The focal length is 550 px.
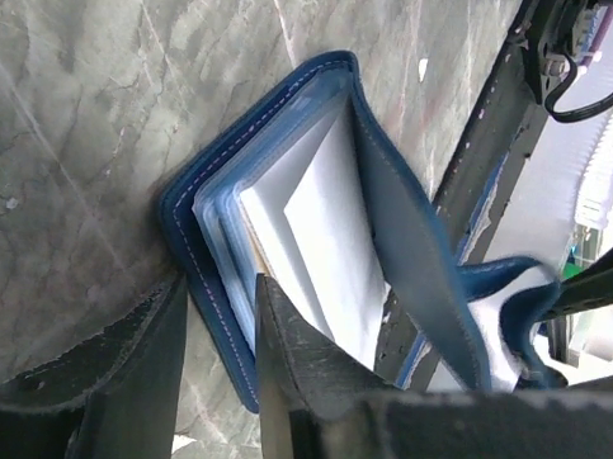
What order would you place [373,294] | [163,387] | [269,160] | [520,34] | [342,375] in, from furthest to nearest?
[520,34], [373,294], [269,160], [163,387], [342,375]

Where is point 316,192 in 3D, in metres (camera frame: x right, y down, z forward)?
(0.003, -0.012, 0.170)

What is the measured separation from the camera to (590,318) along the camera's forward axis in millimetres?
976

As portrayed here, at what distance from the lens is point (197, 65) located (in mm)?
133

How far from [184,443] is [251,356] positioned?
1.48 inches

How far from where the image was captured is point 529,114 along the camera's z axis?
0.387 meters

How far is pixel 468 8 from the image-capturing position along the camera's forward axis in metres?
0.261

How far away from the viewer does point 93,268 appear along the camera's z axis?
0.125 m

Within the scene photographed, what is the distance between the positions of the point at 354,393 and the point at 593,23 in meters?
0.484

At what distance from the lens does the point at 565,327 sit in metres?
0.901

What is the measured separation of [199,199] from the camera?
0.443 feet

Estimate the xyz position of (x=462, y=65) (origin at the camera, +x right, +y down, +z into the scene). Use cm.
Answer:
(7.5, -8.0, 27.4)

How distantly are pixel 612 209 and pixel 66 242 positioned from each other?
2.269 ft

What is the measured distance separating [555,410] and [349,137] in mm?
156

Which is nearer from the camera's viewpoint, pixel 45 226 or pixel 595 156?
pixel 45 226

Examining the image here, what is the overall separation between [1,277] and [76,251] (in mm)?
18

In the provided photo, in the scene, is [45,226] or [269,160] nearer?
[45,226]

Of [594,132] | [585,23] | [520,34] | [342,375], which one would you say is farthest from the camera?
[594,132]

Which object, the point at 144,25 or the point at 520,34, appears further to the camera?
the point at 520,34

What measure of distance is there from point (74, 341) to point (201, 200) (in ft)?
0.150

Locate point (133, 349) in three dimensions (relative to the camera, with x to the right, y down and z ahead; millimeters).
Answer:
(-29, 20, 89)

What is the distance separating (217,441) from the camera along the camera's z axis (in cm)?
19.4

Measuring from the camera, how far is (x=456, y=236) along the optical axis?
1.125ft
